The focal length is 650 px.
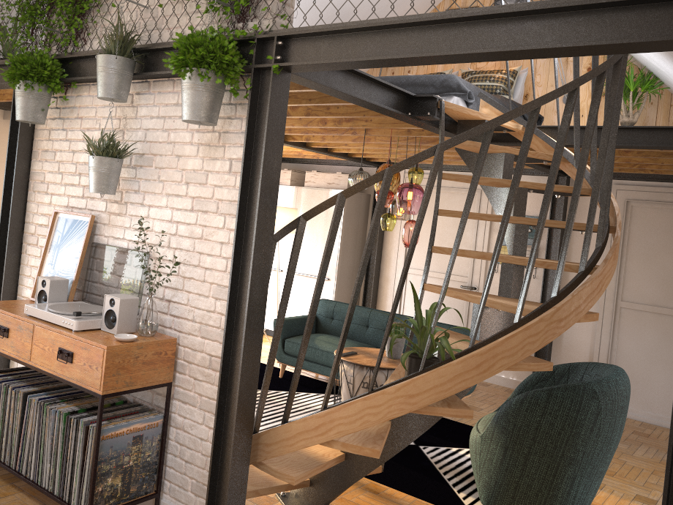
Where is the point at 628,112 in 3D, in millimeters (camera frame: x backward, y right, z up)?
(-6184, 2786, 1340)

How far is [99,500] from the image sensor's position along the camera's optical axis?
10.4 ft

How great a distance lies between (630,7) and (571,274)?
16.8 feet

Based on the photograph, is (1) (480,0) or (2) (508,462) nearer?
(2) (508,462)

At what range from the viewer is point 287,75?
3.06 m

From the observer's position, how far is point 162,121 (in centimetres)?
356

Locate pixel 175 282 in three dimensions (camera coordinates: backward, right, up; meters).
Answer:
(-3.47, -0.86, -0.16)

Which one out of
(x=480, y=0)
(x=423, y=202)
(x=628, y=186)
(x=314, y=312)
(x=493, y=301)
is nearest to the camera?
(x=423, y=202)

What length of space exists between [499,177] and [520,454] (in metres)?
1.70

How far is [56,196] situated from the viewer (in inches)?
163

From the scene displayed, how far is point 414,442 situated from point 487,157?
2289mm

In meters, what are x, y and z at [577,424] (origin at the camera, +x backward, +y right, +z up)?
(-3.66, 1.33, -0.94)

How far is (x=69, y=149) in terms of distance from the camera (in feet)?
13.4

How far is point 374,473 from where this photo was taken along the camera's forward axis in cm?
401

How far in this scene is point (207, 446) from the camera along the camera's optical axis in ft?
10.8

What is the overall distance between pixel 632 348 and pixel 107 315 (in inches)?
207

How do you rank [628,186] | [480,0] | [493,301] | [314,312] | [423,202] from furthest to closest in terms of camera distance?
[480,0] → [628,186] → [493,301] → [314,312] → [423,202]

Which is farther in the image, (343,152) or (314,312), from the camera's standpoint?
(343,152)

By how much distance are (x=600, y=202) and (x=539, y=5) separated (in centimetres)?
187

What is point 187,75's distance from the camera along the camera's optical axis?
3.04 meters

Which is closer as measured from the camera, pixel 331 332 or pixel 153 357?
pixel 153 357

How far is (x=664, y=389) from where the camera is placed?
640 centimetres

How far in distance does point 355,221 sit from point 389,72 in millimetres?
1957
